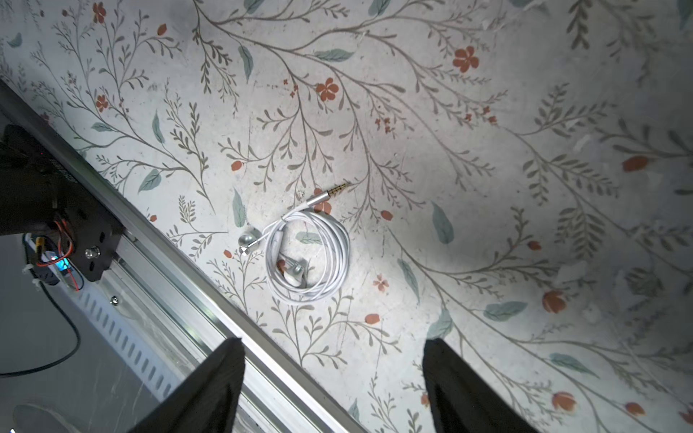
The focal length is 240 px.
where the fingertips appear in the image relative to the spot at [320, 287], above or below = below
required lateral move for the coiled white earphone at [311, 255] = left
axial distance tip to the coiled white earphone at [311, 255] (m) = 0.093
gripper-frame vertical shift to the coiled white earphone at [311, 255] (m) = 0.025 down
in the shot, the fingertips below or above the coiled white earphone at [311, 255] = below
